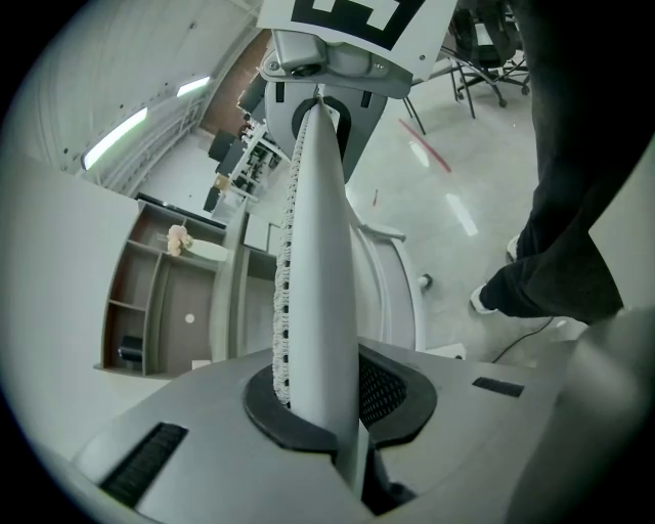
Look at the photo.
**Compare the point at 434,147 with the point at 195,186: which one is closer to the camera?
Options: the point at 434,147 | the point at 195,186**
the point at 434,147

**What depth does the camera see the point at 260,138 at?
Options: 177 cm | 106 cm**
177 cm

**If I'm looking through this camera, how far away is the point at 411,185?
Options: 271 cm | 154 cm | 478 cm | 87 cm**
87 cm

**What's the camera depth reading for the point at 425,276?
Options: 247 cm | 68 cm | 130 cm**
68 cm

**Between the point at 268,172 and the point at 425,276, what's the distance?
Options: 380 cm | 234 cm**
380 cm

